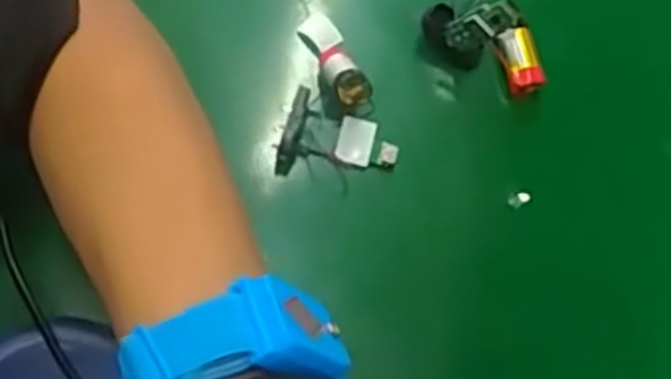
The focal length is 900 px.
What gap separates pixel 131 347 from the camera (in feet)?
0.796

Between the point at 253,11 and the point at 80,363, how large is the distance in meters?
0.206

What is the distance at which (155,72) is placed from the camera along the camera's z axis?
0.320m

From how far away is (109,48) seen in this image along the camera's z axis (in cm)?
31.3

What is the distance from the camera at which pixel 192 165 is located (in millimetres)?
314

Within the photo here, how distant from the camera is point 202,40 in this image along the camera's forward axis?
0.459m

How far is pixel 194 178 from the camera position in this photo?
314 millimetres

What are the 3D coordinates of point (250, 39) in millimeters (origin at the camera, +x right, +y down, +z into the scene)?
(-44, -77, 458)

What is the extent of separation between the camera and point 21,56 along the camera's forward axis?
0.935ft

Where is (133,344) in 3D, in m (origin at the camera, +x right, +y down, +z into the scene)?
(-0.054, 0.041, 0.243)

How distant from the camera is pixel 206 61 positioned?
0.456 meters

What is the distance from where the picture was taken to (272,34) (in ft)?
1.495

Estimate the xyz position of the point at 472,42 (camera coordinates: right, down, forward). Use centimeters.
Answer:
(6.2, -6.7, 40.9)
